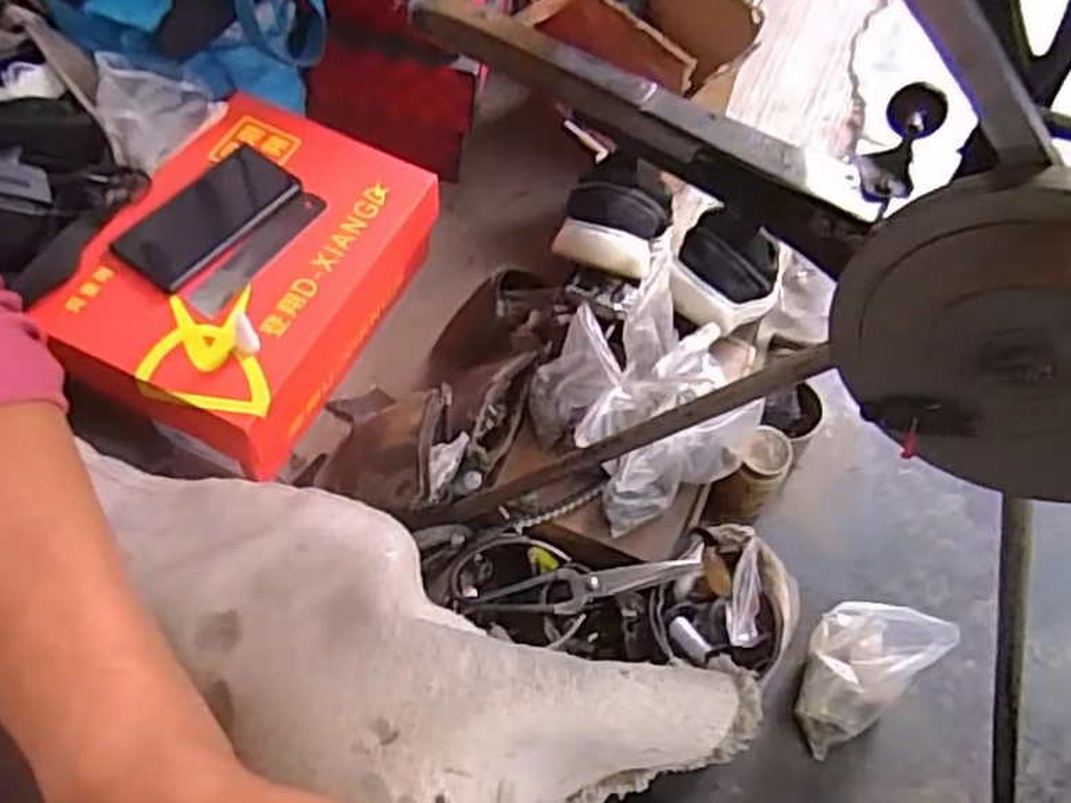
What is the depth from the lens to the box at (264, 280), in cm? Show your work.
Opposite edges: (323, 127), (129, 409)
Physical size across the line of sight ≈ 30.3 cm
Size in pixels = √((323 - 129)² + (409 - 127)²) = 342 px
Focal length ≈ 900 px
Depth = focal length · physical size / size in pixels = 900 · 30.3 / 342 = 79.7 cm
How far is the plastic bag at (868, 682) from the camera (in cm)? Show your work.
Opposite edges: (812, 757), (952, 622)
Physical size across the line of sight ≈ 15.0 cm
Size in pixels = √((952 - 812)² + (757 - 622)²) = 194 px
Depth = focal length · physical size / size in pixels = 900 · 15.0 / 194 = 69.6 cm
